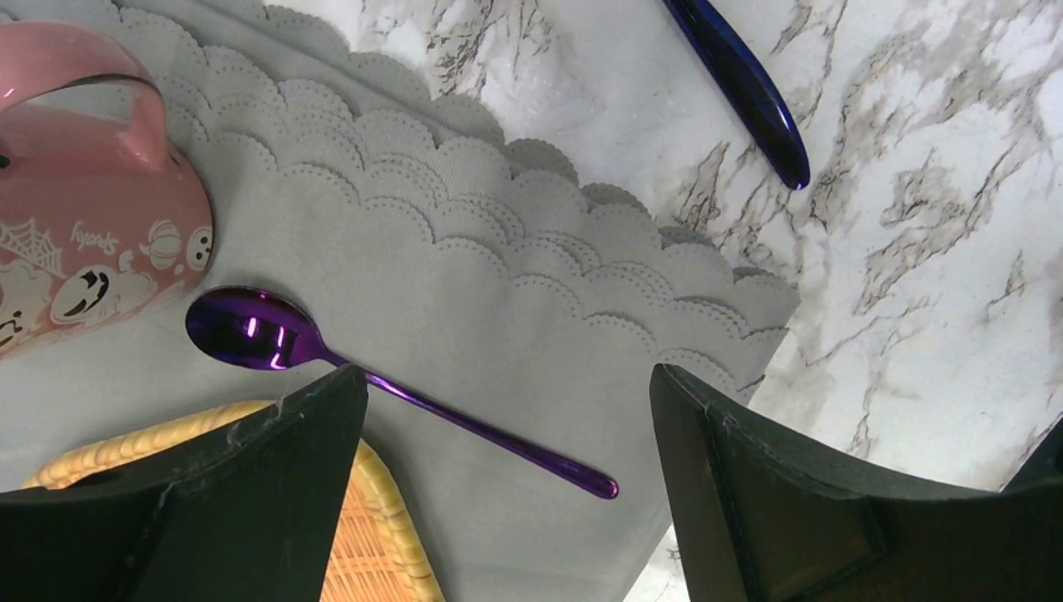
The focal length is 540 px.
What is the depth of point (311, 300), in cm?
24.9
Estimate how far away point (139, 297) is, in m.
0.208
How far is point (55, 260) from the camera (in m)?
0.162
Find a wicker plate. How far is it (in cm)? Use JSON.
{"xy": [377, 571], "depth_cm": 26.7}
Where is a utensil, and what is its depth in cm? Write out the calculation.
Pixel: (736, 69)
Edges: (727, 98), (765, 73)
Span in pixels = √((765 − 727)² + (98 − 73)²) = 45 px
True span ≈ 1.8 cm
Distance from the camera = focal length × true span / span in pixels = 540 × 1.8 / 45 = 21.6 cm
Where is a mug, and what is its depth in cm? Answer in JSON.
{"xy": [104, 203], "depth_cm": 17.9}
